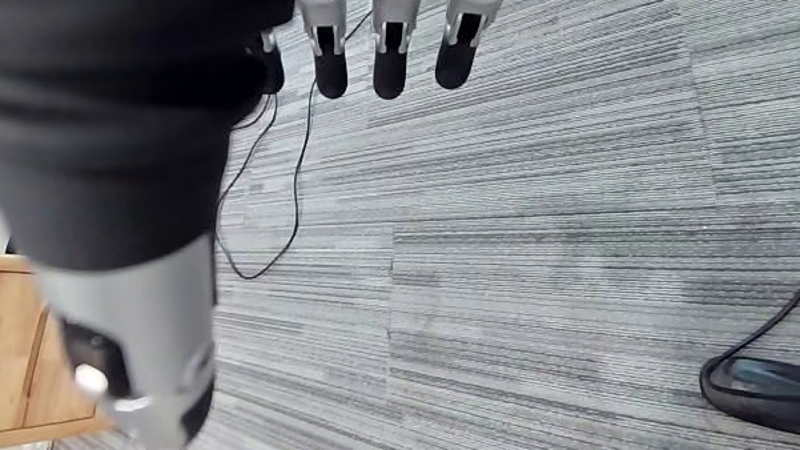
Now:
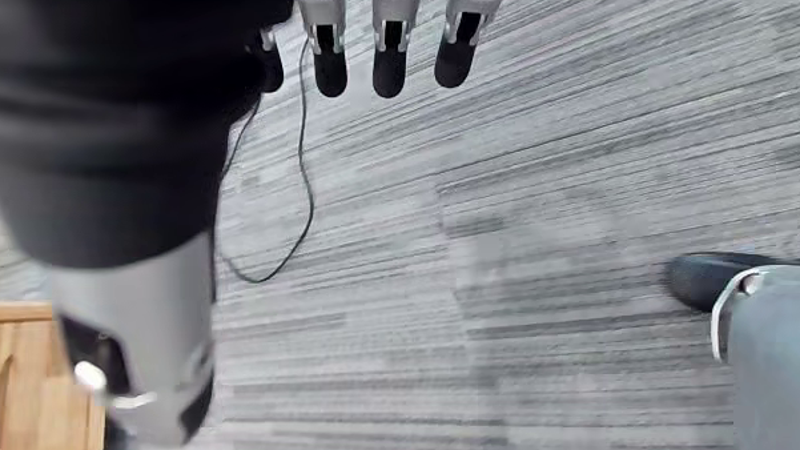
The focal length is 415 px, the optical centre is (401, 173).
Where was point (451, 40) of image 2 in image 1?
on the gripper
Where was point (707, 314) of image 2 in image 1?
on the gripper
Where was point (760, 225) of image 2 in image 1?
on the gripper
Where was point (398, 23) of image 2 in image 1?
on the gripper
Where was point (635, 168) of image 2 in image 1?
on the gripper
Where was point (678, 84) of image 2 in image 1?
on the gripper
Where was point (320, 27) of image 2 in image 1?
on the gripper
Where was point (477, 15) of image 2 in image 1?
on the gripper
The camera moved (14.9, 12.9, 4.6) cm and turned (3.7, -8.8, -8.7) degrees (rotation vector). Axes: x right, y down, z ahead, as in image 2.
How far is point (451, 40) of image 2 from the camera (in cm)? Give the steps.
Match in image 1: it moves with the camera, so can't triangulate
Estimated depth ≈ 16.4 cm
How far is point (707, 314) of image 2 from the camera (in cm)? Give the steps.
Match in image 1: it moves with the camera, so can't triangulate
Estimated depth ≈ 6.5 cm
